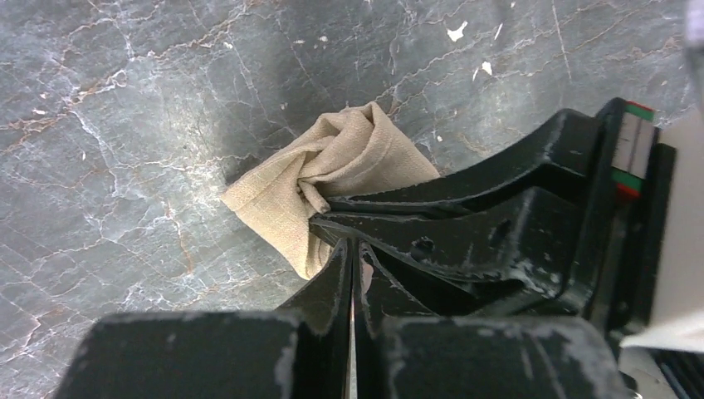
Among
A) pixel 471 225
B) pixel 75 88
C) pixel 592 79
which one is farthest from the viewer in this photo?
pixel 592 79

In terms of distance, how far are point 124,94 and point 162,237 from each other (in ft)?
0.225

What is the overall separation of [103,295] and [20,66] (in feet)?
0.358

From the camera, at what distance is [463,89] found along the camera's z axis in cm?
18.4

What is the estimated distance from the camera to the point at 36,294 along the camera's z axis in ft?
0.566

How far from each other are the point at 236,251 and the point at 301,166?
6.6 centimetres

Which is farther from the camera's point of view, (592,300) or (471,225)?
(471,225)

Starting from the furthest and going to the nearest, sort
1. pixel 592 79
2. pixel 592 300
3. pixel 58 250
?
1. pixel 592 79
2. pixel 58 250
3. pixel 592 300

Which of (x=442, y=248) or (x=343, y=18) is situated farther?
(x=343, y=18)

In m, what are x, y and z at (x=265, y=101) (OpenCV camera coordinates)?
(-0.042, -0.045, 0.163)

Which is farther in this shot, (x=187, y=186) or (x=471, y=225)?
(x=187, y=186)

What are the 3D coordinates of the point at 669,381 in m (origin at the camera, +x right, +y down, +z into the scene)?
(0.080, 0.046, 0.091)

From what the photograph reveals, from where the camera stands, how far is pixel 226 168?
17.1cm

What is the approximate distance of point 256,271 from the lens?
0.197 metres

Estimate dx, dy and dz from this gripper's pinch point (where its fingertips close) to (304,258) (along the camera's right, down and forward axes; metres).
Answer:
(-0.024, 0.009, 0.027)

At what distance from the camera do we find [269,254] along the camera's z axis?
0.195 meters

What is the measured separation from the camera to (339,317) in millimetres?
75

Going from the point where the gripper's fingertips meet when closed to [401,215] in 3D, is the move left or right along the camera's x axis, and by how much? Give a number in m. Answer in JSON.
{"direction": "right", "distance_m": 0.018}

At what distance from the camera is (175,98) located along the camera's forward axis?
0.153 meters

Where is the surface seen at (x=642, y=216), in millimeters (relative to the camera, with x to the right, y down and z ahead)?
(66, 4, 82)

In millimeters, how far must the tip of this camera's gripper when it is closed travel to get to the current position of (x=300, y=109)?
69

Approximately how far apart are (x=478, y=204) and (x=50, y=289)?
0.202 meters

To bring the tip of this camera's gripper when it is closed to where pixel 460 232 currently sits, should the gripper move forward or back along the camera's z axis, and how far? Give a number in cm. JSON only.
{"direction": "back", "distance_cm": 4.8}

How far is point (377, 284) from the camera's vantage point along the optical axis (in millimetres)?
94

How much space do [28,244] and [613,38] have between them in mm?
311

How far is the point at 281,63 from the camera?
0.519 feet

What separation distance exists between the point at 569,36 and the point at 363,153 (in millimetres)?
131
